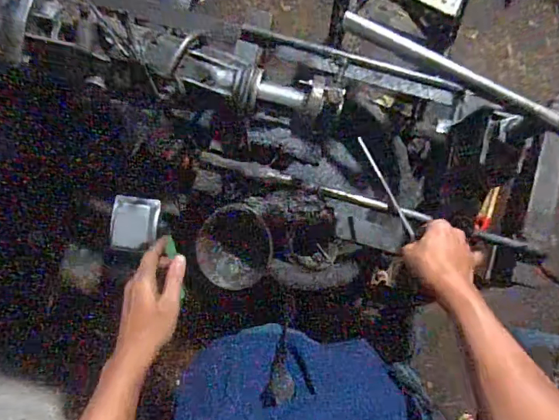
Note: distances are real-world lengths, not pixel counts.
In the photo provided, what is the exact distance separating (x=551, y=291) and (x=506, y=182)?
17.2 centimetres

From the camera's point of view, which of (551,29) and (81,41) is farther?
(551,29)

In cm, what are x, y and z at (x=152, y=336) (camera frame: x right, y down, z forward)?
(-13.9, 13.9, 48.9)

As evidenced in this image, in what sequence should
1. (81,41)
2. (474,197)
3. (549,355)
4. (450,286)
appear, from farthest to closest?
(474,197), (549,355), (81,41), (450,286)

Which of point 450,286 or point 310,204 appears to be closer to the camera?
point 450,286

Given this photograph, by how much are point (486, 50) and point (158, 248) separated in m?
1.30

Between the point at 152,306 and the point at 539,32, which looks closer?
the point at 152,306

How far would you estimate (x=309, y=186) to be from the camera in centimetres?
66.6

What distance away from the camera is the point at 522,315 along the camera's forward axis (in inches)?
26.54

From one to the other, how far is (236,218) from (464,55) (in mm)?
1124

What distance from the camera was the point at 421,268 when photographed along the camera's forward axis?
500mm

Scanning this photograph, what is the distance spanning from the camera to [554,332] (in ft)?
2.09

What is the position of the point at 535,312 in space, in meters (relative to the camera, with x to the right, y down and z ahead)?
(0.379, 0.151, 0.661)

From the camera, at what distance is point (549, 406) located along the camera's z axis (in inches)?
14.42

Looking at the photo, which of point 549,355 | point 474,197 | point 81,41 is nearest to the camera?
point 81,41

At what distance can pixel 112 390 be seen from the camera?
17.52 inches

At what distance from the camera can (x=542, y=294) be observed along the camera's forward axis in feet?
2.13

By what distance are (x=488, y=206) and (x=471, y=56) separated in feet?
3.05

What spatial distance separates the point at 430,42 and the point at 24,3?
2.319ft

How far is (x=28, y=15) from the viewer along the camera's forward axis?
0.57 m

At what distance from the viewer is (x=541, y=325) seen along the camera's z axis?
2.148ft

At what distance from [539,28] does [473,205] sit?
0.91 meters

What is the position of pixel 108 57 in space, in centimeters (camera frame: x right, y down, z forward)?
(-22.9, -20.3, 60.0)
